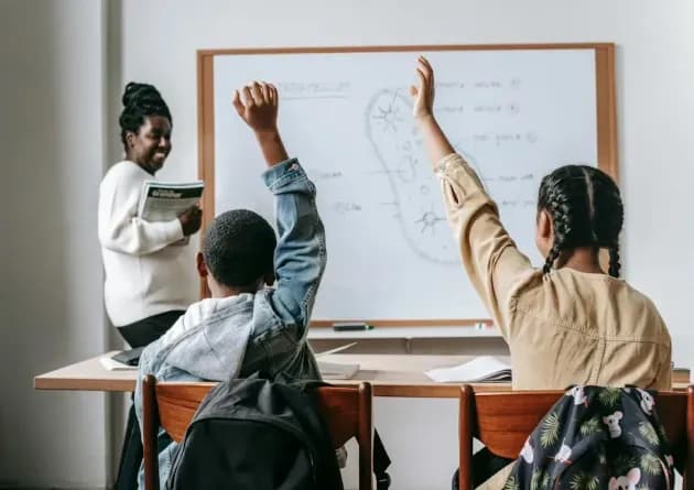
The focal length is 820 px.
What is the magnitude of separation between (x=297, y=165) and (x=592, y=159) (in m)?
2.03

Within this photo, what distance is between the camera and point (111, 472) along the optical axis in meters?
3.36

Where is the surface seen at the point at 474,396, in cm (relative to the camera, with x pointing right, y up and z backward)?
(20, -24, -130)

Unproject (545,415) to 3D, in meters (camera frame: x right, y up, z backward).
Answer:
(0.30, -0.26, -1.25)

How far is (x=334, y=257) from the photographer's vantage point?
3.25 metres

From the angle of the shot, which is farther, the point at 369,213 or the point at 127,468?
the point at 369,213

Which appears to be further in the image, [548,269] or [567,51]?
[567,51]

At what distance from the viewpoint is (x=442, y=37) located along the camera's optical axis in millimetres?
3252

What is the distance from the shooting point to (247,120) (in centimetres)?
150

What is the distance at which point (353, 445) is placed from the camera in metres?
3.33

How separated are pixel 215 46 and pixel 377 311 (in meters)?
1.24

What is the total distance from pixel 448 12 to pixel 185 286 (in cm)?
149

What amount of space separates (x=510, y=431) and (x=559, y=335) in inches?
7.7

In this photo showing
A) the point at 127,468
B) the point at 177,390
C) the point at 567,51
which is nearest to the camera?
the point at 177,390

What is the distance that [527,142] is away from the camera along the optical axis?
3.22 meters

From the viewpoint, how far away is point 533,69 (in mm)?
3211

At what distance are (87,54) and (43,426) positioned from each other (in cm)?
151

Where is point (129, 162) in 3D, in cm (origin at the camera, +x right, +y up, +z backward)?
(-76, 29, -285)

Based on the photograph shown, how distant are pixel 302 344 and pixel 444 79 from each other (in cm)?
193

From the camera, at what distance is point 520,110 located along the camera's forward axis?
3215 mm

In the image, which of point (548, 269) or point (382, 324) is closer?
point (548, 269)

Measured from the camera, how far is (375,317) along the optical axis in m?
3.24

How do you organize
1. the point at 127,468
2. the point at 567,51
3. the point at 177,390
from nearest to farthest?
the point at 177,390
the point at 127,468
the point at 567,51
